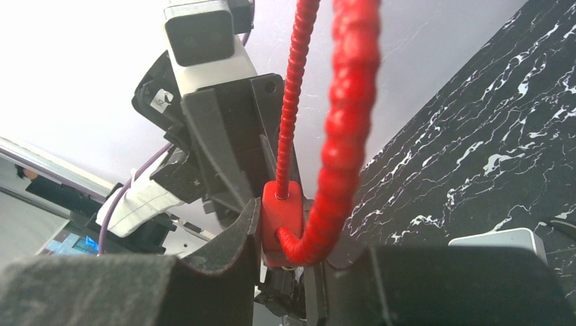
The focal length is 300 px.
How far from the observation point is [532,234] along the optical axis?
335 mm

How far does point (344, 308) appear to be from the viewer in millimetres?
55

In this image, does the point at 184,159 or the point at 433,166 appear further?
the point at 433,166

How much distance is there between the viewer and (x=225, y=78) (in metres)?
0.21

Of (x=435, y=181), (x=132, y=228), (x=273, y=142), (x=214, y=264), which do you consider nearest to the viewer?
(x=214, y=264)

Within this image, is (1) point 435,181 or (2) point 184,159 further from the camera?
(1) point 435,181

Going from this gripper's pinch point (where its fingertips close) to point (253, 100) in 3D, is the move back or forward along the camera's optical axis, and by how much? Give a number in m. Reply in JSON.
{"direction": "forward", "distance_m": 0.054}

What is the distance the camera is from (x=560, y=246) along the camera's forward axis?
1.072ft

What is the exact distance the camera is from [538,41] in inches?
19.62

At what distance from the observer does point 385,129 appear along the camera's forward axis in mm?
745

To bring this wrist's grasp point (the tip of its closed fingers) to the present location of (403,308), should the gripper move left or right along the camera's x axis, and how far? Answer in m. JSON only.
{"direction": "right", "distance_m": 0.021}

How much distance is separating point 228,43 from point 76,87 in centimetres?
67.0

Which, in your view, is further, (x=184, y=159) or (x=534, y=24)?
(x=534, y=24)

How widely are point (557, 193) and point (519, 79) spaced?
22.9 cm

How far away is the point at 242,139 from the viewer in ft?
0.66

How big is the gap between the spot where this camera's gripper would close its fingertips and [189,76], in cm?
11.6

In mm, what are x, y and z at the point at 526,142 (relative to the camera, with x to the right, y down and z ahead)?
(344, -33, 422)

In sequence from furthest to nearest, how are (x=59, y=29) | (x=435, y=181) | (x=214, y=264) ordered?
(x=59, y=29) > (x=435, y=181) > (x=214, y=264)

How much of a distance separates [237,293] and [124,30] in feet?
2.38

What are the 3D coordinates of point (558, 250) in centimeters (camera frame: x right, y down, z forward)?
(30.2, 9.4, 32.7)

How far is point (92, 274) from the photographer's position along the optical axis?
1.28 inches

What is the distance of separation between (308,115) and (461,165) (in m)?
0.36

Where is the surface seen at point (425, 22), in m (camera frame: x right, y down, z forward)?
(0.298, -0.313, 0.635)

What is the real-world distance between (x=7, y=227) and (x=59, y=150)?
217.5cm

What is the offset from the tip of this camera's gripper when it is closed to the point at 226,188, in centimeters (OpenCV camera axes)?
(-3.7, -0.1, 6.5)

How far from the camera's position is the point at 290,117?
111mm

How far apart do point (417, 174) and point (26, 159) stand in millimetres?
909
